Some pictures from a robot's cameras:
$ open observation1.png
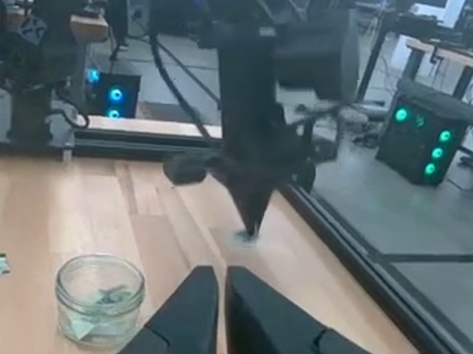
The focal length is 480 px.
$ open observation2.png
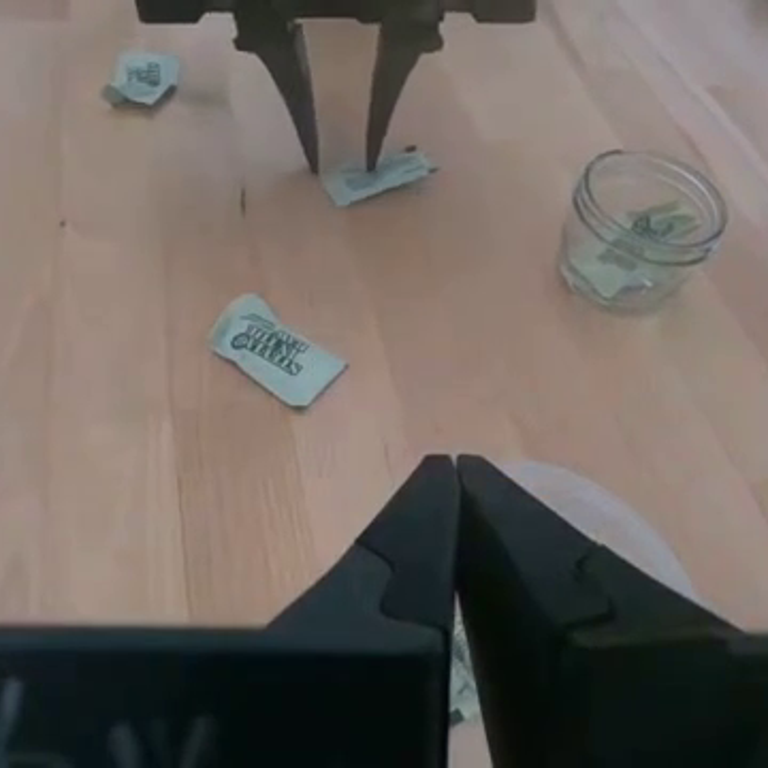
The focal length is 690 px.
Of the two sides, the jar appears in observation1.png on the left.
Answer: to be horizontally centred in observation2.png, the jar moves left.
